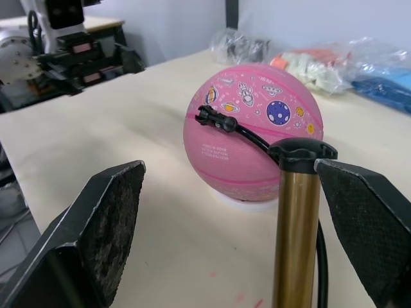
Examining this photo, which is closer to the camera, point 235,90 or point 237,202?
point 235,90

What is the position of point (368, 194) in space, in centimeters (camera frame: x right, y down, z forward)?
(4.6, 1.2, 7.0)

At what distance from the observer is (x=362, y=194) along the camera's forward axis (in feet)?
0.238

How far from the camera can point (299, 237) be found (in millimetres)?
188

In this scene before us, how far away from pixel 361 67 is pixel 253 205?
18.39 inches

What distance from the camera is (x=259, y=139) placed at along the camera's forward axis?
0.759 feet

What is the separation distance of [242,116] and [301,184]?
100 mm

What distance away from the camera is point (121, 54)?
0.315 meters

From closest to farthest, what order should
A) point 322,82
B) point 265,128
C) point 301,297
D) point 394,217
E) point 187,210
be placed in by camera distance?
point 394,217, point 301,297, point 265,128, point 187,210, point 322,82

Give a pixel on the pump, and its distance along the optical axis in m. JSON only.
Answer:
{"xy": [296, 218], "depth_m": 0.187}

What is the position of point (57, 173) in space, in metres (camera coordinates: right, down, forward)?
(-0.265, 0.038, 0.439)

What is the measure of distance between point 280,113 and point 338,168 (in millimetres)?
179

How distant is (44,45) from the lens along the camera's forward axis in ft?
1.050

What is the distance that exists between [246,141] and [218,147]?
0.103ft

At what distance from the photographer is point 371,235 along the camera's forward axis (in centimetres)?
6.9

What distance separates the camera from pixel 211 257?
0.285 meters

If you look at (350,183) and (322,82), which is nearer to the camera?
(350,183)

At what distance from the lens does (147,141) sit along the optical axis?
49.4cm

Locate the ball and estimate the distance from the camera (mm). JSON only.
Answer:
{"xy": [240, 158], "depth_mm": 262}
